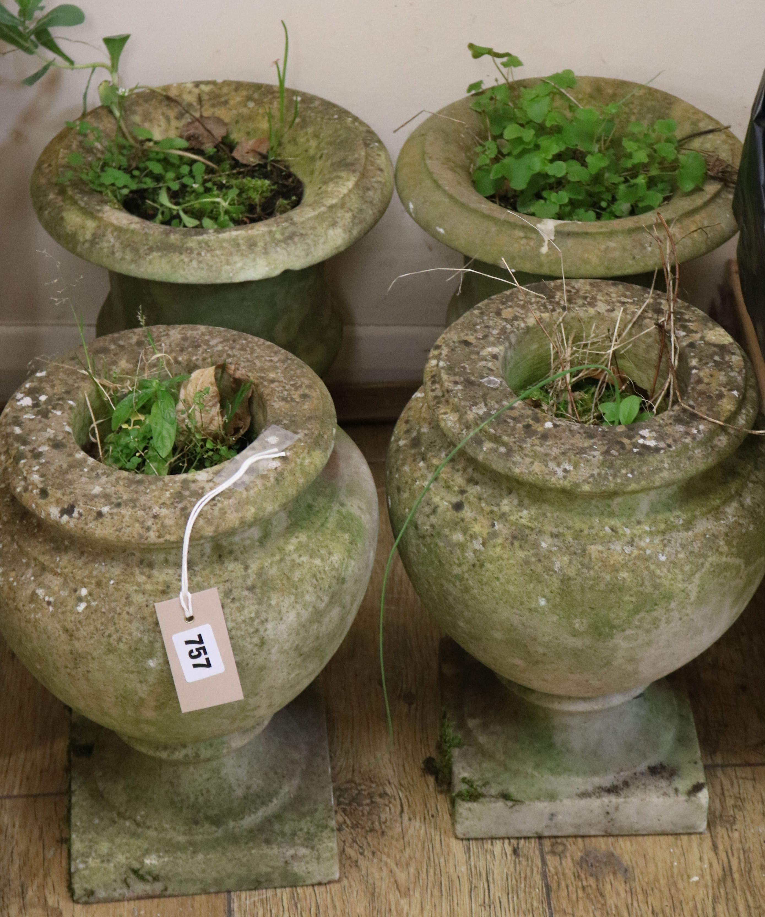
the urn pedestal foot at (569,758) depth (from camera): 1250 mm.
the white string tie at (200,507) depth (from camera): 1054 mm.
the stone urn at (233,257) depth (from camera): 1283 mm.
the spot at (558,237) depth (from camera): 1294 mm.
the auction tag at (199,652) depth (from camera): 1072 mm.
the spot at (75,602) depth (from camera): 1071 mm.
